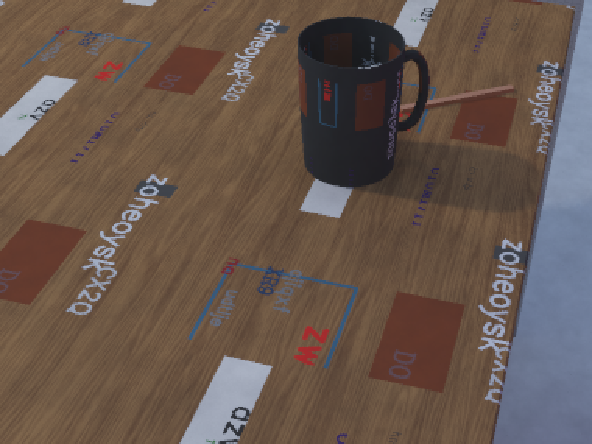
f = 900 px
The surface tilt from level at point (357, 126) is 88 degrees.
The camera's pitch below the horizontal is 39 degrees.
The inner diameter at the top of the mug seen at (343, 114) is 9 cm.
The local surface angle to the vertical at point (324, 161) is 3 degrees.
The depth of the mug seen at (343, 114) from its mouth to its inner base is 12 cm.
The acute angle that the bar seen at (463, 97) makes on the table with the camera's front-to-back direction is 72 degrees.
